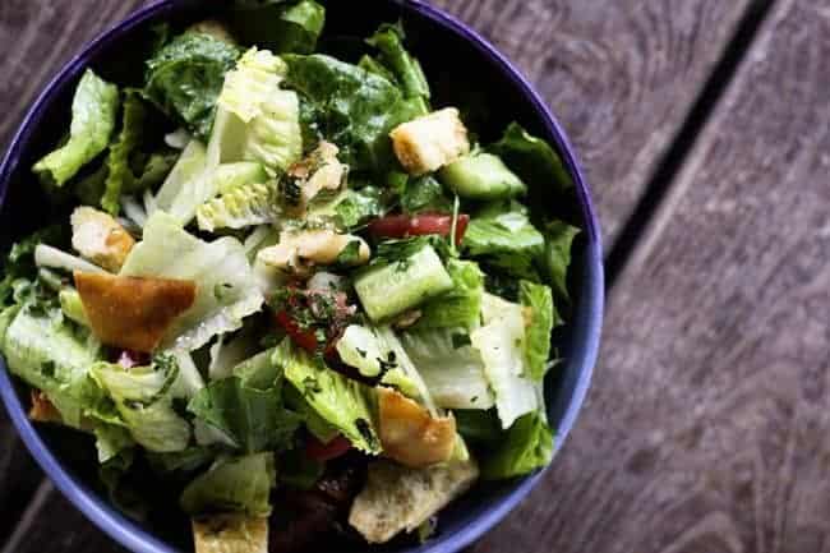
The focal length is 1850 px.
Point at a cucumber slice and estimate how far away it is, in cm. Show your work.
Pixel: (402, 284)
Edges: (360, 302), (443, 267)
Size in the image = sqrt((443 - 360)^2 + (302 - 267)^2) = 90 px
True size: about 2.7 cm
Depth = focal length * true size / size in the image = 1850 * 2.7 / 90 = 55.5 cm
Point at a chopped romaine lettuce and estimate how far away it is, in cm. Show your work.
Pixel: (202, 270)
Edges: (146, 225), (240, 326)
Size in the image = sqrt((240 - 146)^2 + (326 - 225)^2) = 138 px
True size: about 4.1 cm
Depth = focal length * true size / size in the image = 1850 * 4.1 / 138 = 55.0 cm
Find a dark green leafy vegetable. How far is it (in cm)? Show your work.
Pixel: (350, 107)
Edges: (286, 55), (396, 160)
Size in the image = sqrt((396 - 286)^2 + (160 - 55)^2) = 152 px
True size: about 4.7 cm
Depth = focal length * true size / size in the image = 1850 * 4.7 / 152 = 57.2 cm
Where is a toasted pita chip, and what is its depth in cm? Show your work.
Pixel: (133, 308)
Edges: (83, 305), (187, 309)
Size in the image = sqrt((187 - 83)^2 + (309 - 305)^2) = 104 px
True size: about 3.1 cm
Depth = focal length * true size / size in the image = 1850 * 3.1 / 104 = 55.1 cm
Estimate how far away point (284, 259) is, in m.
0.55
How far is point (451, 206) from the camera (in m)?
0.59
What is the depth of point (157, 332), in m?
0.55
